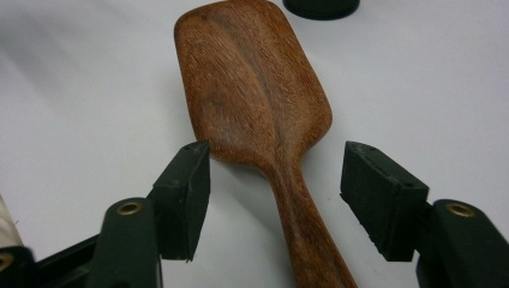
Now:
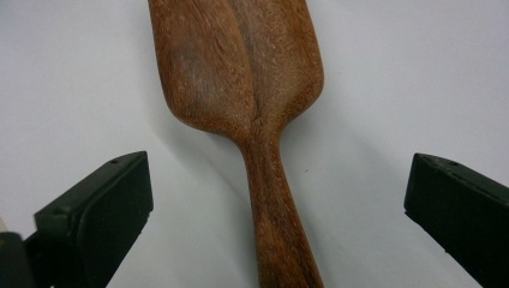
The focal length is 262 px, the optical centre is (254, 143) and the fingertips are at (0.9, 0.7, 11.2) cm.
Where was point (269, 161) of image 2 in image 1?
[295, 183]
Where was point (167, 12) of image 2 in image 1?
[196, 72]
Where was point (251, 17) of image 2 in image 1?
[265, 70]
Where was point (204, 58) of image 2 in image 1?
[230, 102]
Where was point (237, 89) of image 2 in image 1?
[260, 123]
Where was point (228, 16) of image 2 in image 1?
[247, 70]
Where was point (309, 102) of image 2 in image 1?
[322, 132]
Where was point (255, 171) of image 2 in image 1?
[283, 193]
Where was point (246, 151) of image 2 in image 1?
[273, 176]
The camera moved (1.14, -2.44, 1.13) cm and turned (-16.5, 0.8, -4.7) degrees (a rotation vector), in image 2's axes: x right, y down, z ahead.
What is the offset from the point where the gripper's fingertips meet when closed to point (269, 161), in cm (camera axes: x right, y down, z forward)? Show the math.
Match in image 1: (295, 183)
Lens distortion: small
With the camera's turn undone = (295, 183) rotated by (16.5, -0.8, 4.7) degrees = (291, 110)
Parallax in y = 110 - 161 = -51 px
Pixels from centre = 110 - 143 = -33 px
Depth = (focal length * move down - pixels from centre * move ahead) / parallax = (262 * (-2.44) - (-33) * 1.13) / (-51) = (-639.28 - (-37.29)) / (-51) = -601.99 / (-51) = 11.8 cm
Right of the camera = (x - centre x) * depth / focal length = (269 - 254) * 11.8 / 262 = 0.7 cm
Down from the camera = (y - centre y) * depth / focal length = (161 - 143) * 11.8 / 262 = 0.8 cm
From the fingertips = (right, down, depth) - fingertips = (0.7, 0.8, 11.8) - (0.9, 0.7, 11.2) = (-0.2, 0.1, 0.6) cm
Between the fingers? yes
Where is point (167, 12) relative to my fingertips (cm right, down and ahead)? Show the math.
Match in image 1: (196, 72)
Lens distortion: small
With the camera's turn undone = (196, 72) rotated by (16.5, -0.8, 4.7) degrees = (194, -25)
Parallax in y = -25 - 12 = -37 px
Pixels from centre = -25 - 143 = -168 px
Depth = (focal length * move down - pixels from centre * move ahead) / parallax = (262 * (-2.44) - (-168) * 1.13) / (-37) = (-639.28 - (-189.84)) / (-37) = -449.44 / (-37) = 12.1 cm
Right of the camera = (x - centre x) * depth / focal length = (167 - 254) * 12.1 / 262 = -4.0 cm
Down from the camera = (y - centre y) * depth / focal length = (12 - 143) * 12.1 / 262 = -6.0 cm
From the fingertips = (right, down, depth) - fingertips = (-4.0, -6.0, 12.1) - (0.9, 0.7, 11.2) = (-4.9, -6.7, 0.9) cm
Between the fingers? no
